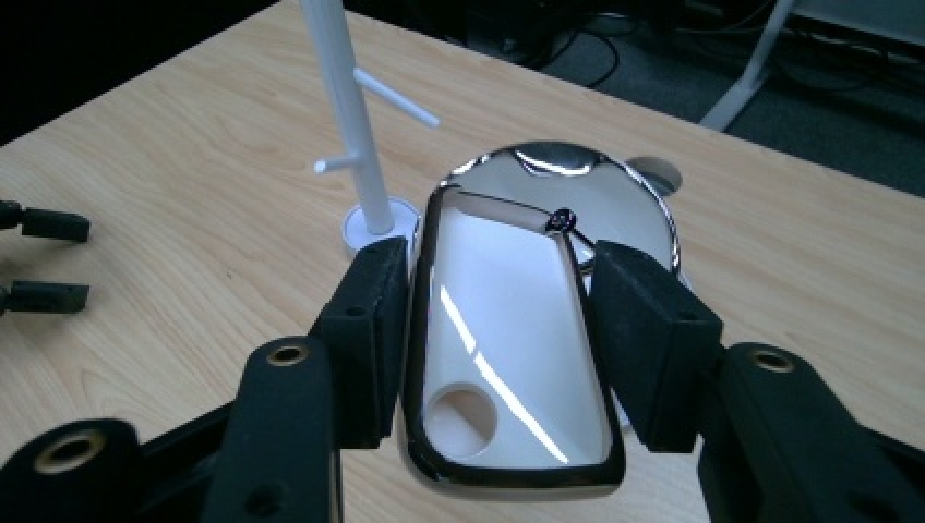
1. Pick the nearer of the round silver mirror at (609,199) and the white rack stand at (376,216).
The round silver mirror.
